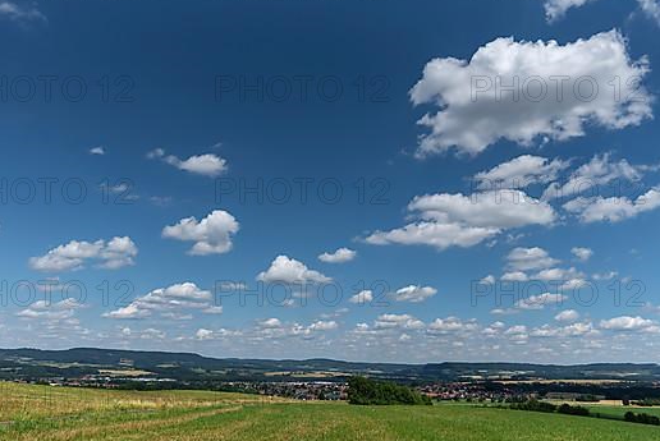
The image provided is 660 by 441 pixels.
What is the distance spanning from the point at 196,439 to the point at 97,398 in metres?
34.5

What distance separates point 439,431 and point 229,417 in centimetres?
1985

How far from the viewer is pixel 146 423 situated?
1623 inches

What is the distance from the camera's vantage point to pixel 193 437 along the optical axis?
33.3m

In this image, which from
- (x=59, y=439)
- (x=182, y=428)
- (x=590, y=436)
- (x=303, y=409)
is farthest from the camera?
(x=303, y=409)

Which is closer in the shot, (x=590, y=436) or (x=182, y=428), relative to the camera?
(x=182, y=428)

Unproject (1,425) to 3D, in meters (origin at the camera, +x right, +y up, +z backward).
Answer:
(-20.60, -12.90, -36.25)

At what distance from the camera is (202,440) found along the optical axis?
32.1 metres

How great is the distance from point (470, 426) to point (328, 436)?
718 inches

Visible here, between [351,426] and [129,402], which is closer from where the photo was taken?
[351,426]

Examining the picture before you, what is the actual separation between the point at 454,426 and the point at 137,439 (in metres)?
28.1

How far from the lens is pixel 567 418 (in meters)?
72.6

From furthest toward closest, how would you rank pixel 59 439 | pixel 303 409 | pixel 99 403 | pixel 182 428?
pixel 303 409 > pixel 99 403 > pixel 182 428 > pixel 59 439

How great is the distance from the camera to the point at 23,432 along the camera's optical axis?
107 feet

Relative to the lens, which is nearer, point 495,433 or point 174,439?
point 174,439

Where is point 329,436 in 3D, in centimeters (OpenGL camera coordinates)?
(-3, -1395, -3674)

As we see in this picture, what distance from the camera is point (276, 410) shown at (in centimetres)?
6579

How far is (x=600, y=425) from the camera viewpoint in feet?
210

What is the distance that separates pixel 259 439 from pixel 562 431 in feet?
97.1

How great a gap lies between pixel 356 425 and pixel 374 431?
19.6 ft

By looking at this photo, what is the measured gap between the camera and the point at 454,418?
198 ft

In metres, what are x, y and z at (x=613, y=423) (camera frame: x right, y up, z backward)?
(34.49, -24.83, -68.90)

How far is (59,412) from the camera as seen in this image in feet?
150
